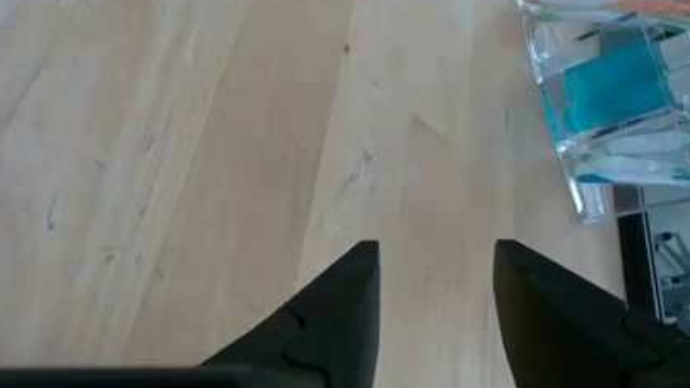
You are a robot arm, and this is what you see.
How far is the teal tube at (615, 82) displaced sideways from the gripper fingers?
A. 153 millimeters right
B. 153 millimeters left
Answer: A. 153 millimeters right
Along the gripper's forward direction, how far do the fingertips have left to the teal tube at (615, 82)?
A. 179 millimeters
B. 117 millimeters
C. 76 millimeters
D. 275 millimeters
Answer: D. 275 millimeters
